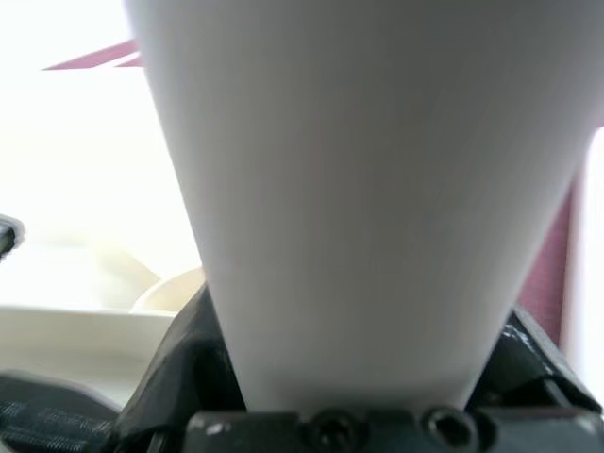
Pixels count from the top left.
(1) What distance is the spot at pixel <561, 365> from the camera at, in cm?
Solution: About 7 cm.
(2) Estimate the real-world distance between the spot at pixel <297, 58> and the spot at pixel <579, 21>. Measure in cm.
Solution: The distance is about 3 cm.
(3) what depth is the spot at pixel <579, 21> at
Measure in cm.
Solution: Somewhere near 4 cm.
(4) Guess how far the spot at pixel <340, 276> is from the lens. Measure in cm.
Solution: Close to 6 cm.
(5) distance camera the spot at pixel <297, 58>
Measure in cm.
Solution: Roughly 4 cm.
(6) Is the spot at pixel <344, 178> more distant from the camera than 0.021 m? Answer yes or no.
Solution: yes
